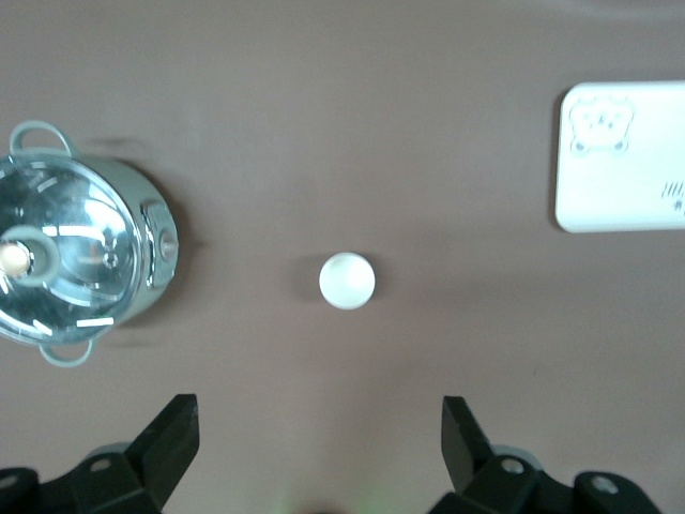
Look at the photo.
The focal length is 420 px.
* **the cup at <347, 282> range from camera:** 581 millimetres.
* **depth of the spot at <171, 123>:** 616 millimetres.
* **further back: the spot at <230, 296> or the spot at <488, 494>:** The spot at <230, 296>.
